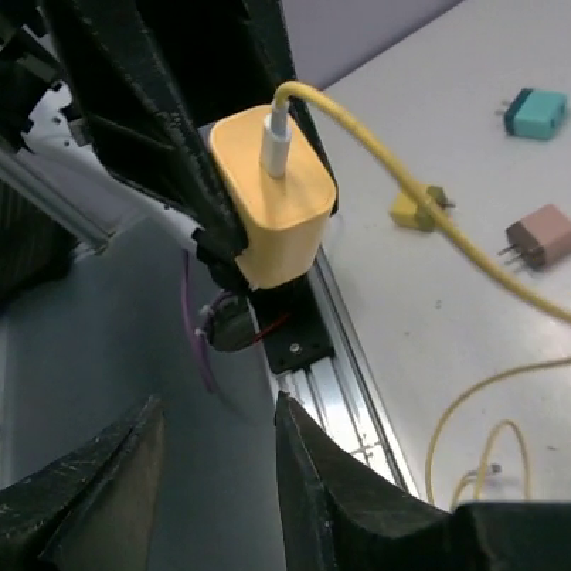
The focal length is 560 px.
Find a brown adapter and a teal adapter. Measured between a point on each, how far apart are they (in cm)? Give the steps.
Brown adapter: at (543, 238), depth ≈ 48.0 cm
Teal adapter: at (539, 111), depth ≈ 53.9 cm
Offset across the image ≈ 13.9 cm
Depth offset = 53.9 - 48.0 = 5.9 cm
Straight-line distance = sqrt(offset across the image^2 + depth offset^2) = sqrt(13.9^2 + 5.9^2) = 15.1 cm
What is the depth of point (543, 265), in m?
0.495
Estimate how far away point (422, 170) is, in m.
0.614
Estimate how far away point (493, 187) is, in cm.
55.8
